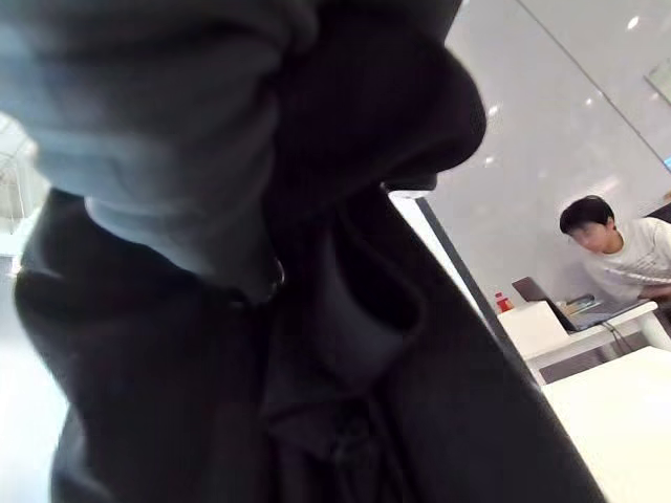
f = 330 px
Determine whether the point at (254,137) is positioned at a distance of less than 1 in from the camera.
no
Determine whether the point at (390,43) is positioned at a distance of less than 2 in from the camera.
no
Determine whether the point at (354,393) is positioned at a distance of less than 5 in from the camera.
yes
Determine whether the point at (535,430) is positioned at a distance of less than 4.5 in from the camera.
yes
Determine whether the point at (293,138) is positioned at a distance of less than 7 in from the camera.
yes
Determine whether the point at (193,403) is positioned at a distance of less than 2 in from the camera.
no
